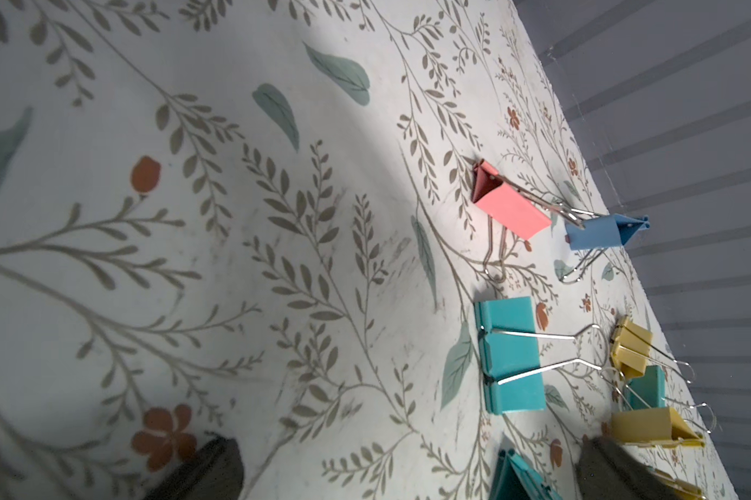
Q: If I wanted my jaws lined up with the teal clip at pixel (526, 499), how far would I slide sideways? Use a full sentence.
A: I need to move sideways to line up with the teal clip at pixel (526, 499), and the move is 5.5 cm to the right.
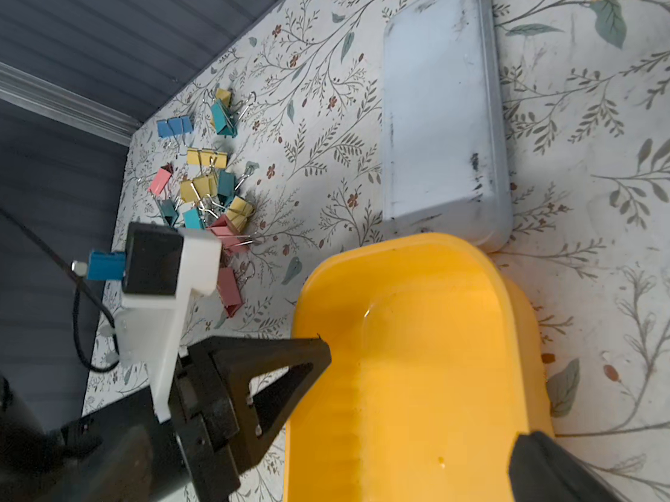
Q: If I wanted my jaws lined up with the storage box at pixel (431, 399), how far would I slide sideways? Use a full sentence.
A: I need to move sideways to line up with the storage box at pixel (431, 399), and the move is 6.4 cm to the right.
